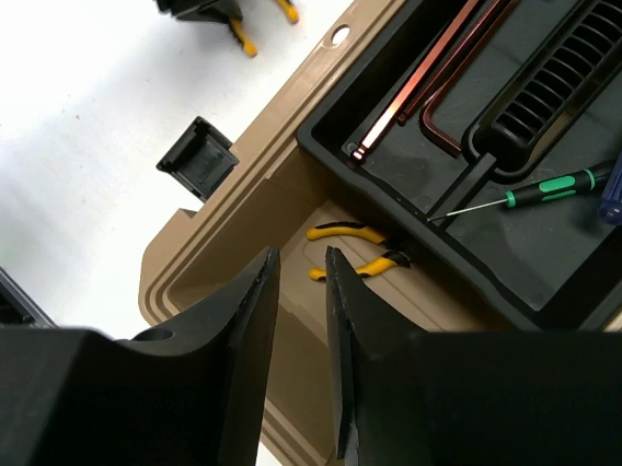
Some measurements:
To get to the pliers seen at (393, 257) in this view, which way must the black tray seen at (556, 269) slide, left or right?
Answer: Left.
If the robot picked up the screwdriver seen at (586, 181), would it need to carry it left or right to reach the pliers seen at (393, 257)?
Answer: Left.
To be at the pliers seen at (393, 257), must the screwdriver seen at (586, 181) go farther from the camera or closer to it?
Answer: Farther.
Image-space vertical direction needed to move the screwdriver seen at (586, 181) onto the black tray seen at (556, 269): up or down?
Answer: Down.
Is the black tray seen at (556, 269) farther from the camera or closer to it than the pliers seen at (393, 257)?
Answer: Closer.
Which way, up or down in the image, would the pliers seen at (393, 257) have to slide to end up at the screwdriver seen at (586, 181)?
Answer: Up.
